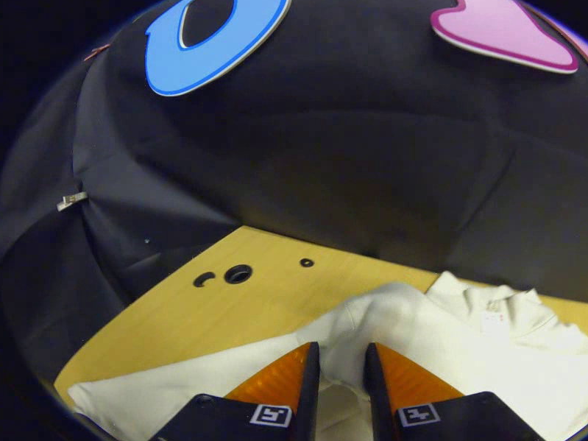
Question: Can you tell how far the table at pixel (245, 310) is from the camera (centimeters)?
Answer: 29.6 cm

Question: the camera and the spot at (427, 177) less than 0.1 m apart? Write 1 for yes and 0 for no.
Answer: 0

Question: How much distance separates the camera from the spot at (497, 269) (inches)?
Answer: 9.4 in

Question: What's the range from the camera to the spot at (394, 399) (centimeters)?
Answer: 5.8 cm

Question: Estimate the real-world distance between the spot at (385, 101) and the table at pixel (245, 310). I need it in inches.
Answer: 12.7 in

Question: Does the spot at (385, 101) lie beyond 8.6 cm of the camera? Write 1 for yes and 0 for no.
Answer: 1

